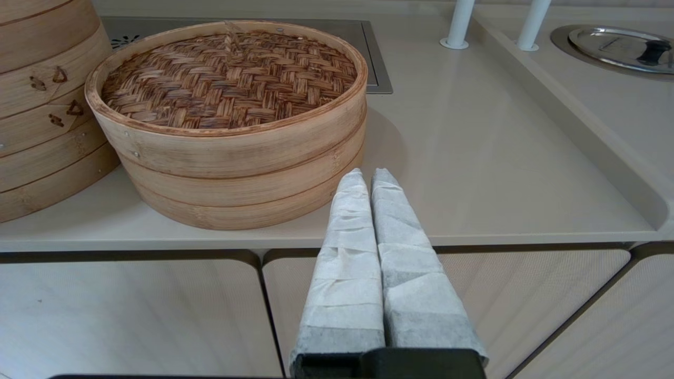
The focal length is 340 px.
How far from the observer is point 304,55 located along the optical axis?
1.227ft

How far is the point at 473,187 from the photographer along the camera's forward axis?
393mm

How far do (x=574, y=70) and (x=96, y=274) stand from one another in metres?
0.834

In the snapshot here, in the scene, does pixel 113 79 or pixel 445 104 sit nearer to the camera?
pixel 113 79

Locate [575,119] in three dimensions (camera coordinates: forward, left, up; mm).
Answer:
(456, -321, 99)

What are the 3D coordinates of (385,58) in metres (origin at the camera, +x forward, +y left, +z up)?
(0.651, -0.089, 0.259)

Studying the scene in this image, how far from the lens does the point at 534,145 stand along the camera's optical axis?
1.496ft

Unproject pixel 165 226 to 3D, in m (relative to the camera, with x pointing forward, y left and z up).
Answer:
(0.332, 0.171, -0.034)

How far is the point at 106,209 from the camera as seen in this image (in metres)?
0.347

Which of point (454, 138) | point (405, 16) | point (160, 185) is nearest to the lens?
point (160, 185)

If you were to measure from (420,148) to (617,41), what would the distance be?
692 mm

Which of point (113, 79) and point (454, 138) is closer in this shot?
point (113, 79)

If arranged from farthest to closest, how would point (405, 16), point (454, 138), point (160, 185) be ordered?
point (405, 16)
point (454, 138)
point (160, 185)

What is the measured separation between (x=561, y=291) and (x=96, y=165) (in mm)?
567

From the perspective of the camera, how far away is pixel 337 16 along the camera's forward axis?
0.813 meters

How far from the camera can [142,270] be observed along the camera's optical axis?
35.4 centimetres

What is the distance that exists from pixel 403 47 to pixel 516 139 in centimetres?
33.9

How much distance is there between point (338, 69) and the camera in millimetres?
362

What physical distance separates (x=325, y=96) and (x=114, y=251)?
0.869 ft

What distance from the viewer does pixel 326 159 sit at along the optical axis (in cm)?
32.1

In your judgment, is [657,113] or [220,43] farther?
[657,113]

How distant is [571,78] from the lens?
2.038 feet

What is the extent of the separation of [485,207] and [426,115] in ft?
0.625
